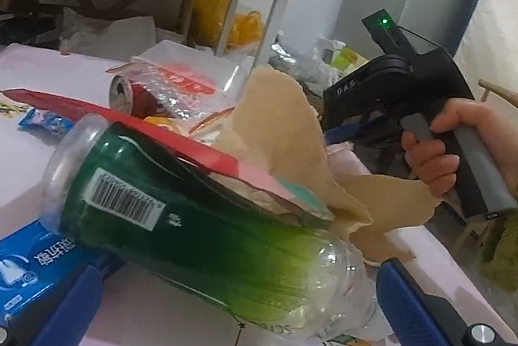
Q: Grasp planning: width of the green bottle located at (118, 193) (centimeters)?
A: Maybe 5.5cm.
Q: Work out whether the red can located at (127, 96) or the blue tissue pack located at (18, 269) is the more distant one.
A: It would be the red can.
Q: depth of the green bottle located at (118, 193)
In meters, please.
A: 0.144m or so.
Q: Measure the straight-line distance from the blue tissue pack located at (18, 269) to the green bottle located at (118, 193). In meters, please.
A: About 0.074m.
